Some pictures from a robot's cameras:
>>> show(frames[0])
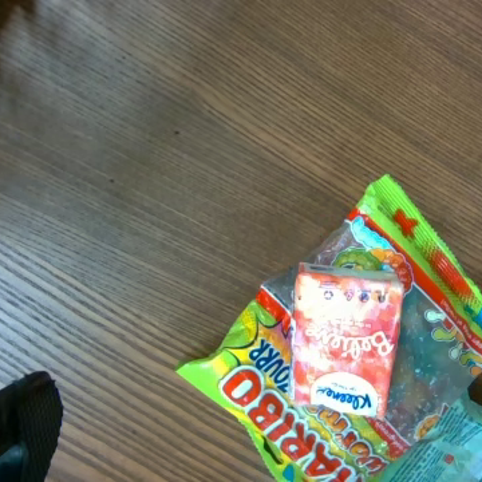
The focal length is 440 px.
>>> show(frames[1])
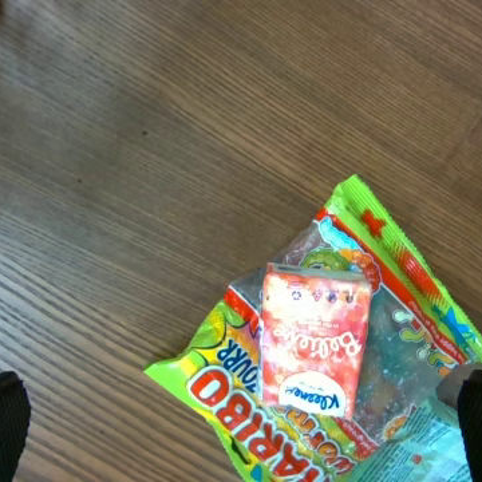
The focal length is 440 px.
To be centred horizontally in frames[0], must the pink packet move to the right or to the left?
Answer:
left
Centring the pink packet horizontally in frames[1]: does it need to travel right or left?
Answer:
left
